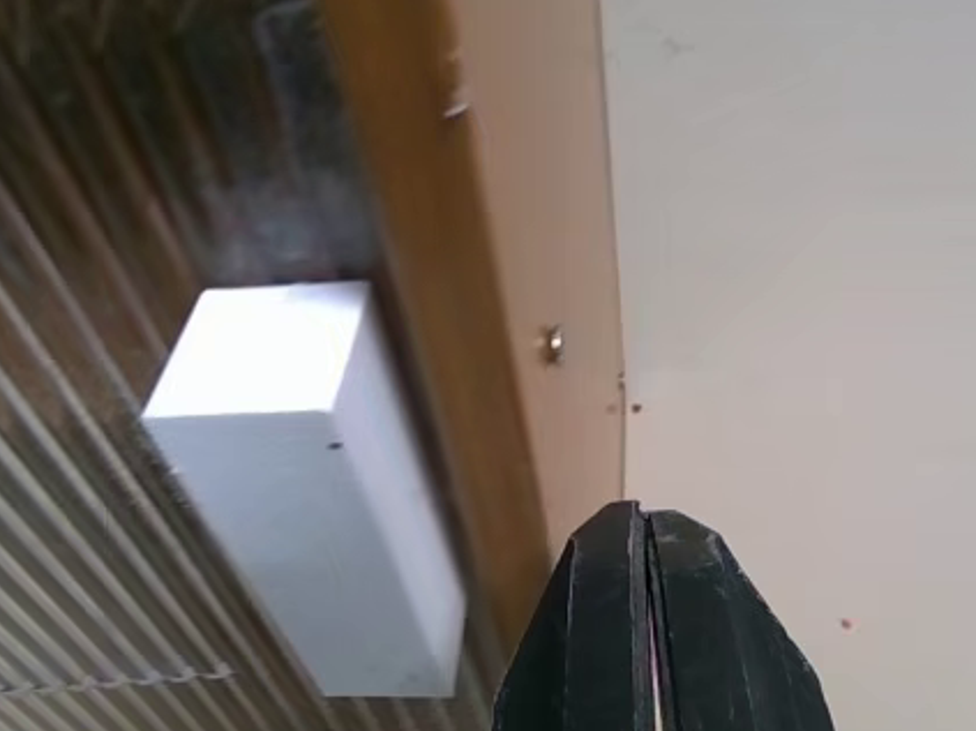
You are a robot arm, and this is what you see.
**Please work out how wide the white handle is. Measure in cm. Leave out the unit.**
2.1

**For this image, determine the depth of the white handle. Measure in cm. Leave out the unit.**
8.0

